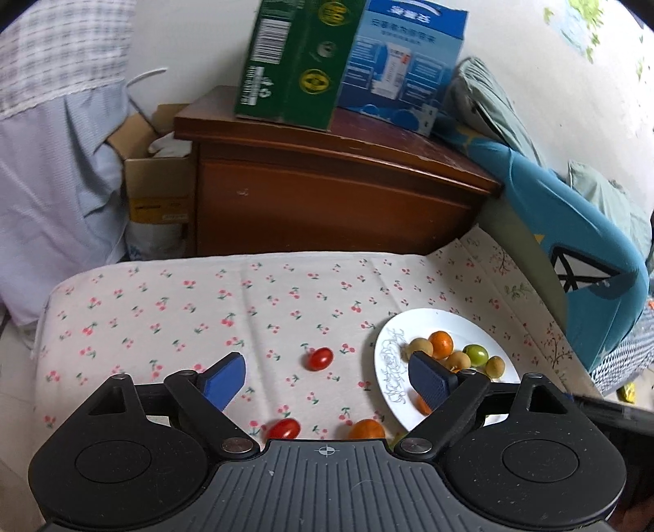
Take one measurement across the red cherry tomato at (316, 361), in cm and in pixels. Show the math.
Actual span ≈ 2.8 cm
Edges: (308, 368), (331, 351)
Span in the image = √((331 − 308)² + (368 − 351)²) = 29 px
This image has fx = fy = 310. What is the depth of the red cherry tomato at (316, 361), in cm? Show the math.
Distance from the camera = focal length × actual span / span in the image = 310 × 2.8 / 29 = 29.9 cm
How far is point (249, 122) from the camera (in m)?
0.305
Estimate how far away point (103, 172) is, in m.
0.383
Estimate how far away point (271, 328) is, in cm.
31.4
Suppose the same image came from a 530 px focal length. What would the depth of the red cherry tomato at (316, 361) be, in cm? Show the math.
Distance from the camera = focal length × actual span / span in the image = 530 × 2.8 / 29 = 51.2 cm
